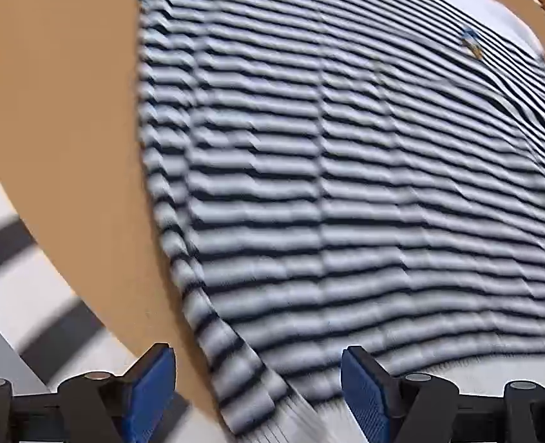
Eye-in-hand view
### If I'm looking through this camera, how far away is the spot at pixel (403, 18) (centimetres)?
39.3 centimetres.

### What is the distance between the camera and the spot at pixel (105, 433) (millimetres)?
74 millimetres.

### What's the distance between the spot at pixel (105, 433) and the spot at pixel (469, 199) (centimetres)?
28.2 centimetres.

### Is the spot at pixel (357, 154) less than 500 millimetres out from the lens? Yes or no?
Yes.

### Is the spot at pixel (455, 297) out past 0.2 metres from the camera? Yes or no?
Yes.

